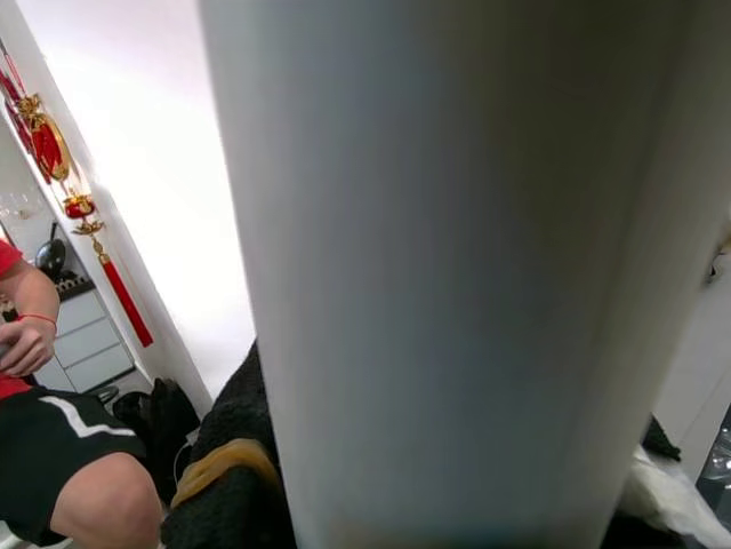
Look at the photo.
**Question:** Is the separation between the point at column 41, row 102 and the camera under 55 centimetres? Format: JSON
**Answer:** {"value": false}

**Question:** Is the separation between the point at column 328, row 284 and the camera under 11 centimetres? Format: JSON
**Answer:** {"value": true}

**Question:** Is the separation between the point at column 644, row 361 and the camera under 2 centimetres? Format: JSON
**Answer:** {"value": false}

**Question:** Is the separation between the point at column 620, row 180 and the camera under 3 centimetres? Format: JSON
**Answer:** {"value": false}

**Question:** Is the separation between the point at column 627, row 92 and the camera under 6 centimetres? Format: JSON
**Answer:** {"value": true}

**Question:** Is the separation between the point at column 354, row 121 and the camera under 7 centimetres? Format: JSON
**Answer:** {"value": true}

